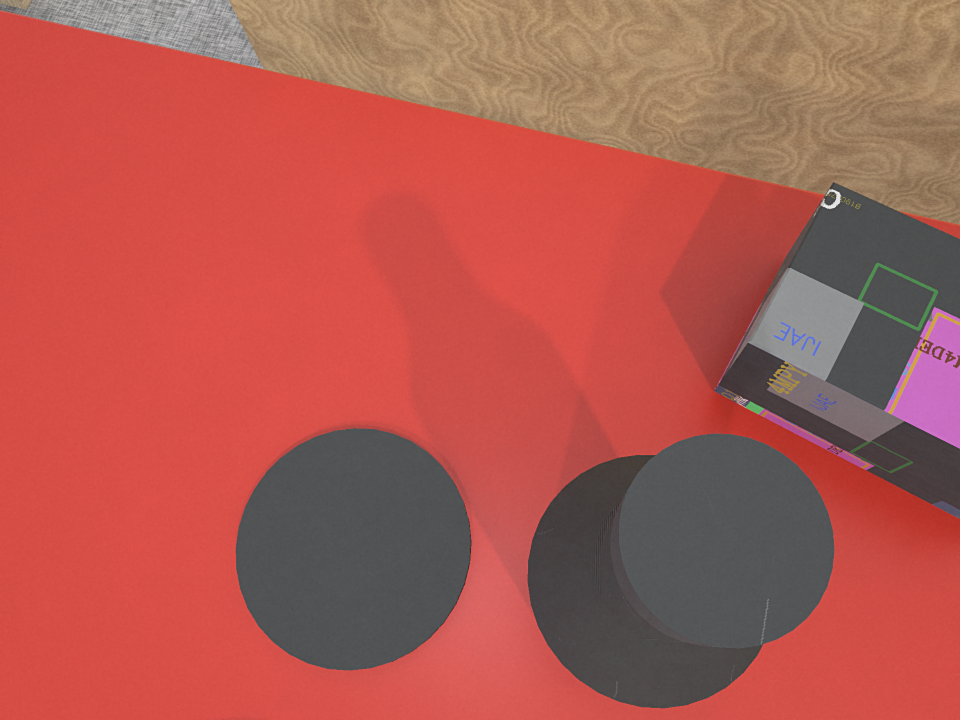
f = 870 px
**Question:** Tell me if the surface at (610, 493) is beyond 10 centimetres from the camera.
**Answer:** Yes.

**Question:** How much depth separates the bottle located at (681, 566) from the coaster located at (353, 549)? Reply in plain English.
**Answer:** About 23.0 centimetres.

**Question:** Tell me the distance from the viewpoint to the surface at (571, 263). Reply in plain English.
**Answer:** Somewhere near 38.7 centimetres.

**Question:** For this image, is the surface at (233, 283) less than 20 centimetres away from the camera?
**Answer:** No.

